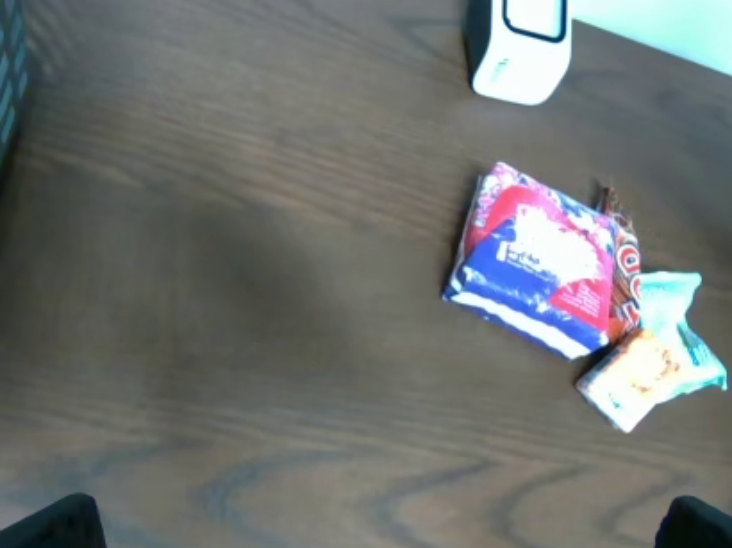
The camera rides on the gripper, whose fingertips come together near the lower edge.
Prompt: With respect to the gripper, is the purple-and-red packet at 538,259 located on the left or on the right?
Response: right

Prompt: 530 mm forward along the gripper axis — would that still leave it short of the purple-and-red packet at 538,259?
Response: no

